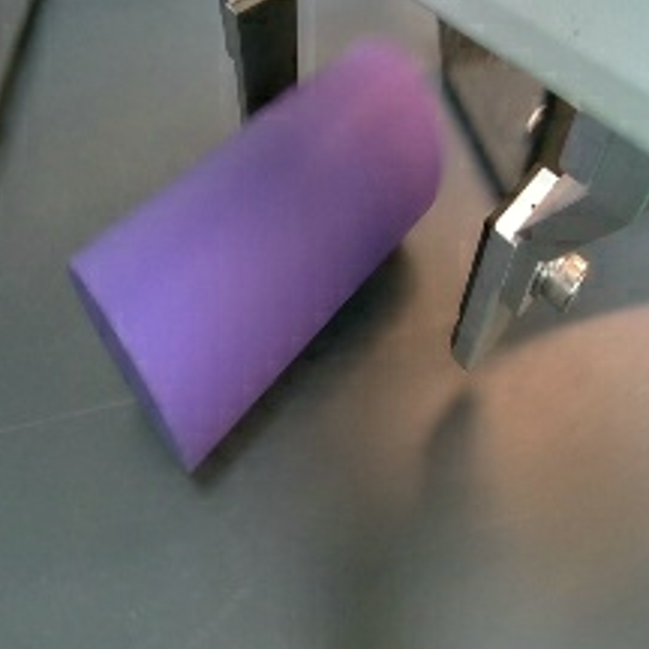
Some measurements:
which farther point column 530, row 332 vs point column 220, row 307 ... Point column 530, row 332
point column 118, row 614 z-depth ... 11.6 centimeters
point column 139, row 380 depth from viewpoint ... 10.7 centimeters
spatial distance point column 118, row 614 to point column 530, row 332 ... 13.4 centimeters
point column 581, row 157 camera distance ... 9.3 centimeters
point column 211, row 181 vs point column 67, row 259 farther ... Point column 67, row 259
